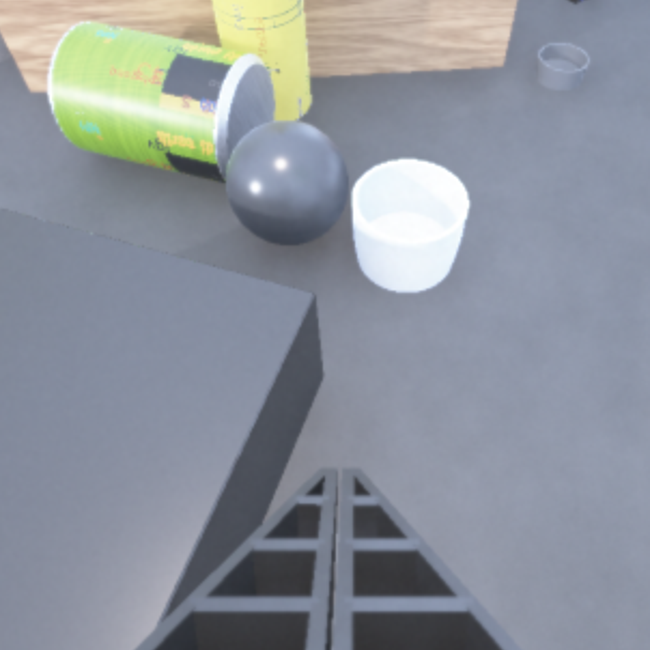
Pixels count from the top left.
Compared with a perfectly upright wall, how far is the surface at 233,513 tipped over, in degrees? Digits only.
0
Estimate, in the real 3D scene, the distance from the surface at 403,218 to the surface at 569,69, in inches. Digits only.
7.9
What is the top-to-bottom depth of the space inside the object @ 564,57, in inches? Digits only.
0.5
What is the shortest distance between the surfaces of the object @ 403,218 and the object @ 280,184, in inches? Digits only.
0.2
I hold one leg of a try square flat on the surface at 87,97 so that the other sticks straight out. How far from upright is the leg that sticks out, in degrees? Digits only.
58
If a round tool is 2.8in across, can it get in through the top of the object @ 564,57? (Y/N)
N
